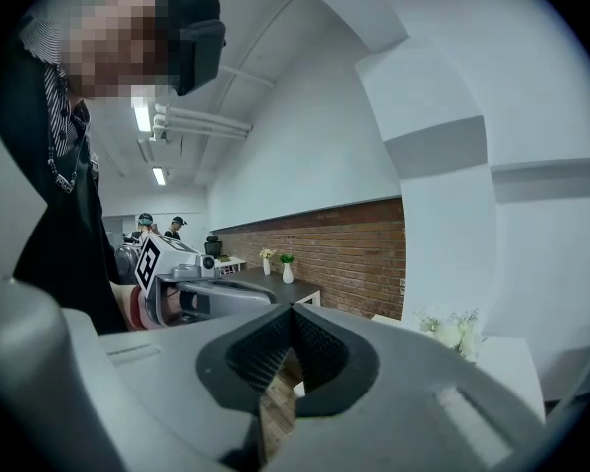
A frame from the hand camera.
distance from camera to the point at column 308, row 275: 125.1 centimeters
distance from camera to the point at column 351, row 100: 68.4 centimeters
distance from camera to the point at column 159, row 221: 315.0 centimeters
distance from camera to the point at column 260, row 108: 144.9 centimeters
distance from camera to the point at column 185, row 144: 207.9 centimeters
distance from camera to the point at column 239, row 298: 13.1 centimeters
